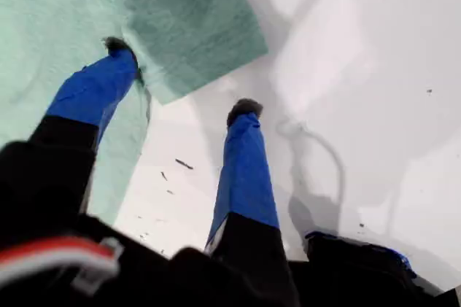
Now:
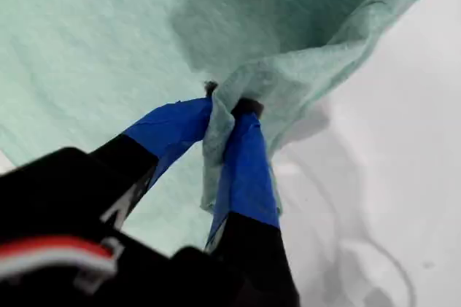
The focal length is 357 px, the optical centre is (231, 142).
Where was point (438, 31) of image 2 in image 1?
out of view
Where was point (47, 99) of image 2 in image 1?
out of view
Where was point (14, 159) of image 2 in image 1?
out of view
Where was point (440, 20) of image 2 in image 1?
out of view
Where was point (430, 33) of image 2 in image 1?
out of view
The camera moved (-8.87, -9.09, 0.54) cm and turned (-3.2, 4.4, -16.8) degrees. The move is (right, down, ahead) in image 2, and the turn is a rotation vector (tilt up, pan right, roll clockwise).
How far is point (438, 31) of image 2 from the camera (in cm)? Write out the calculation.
In image 1: out of view, so can't triangulate
Depth ≈ 17.8 cm
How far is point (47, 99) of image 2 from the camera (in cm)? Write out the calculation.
In image 1: out of view, so can't triangulate
Depth ≈ 30.9 cm
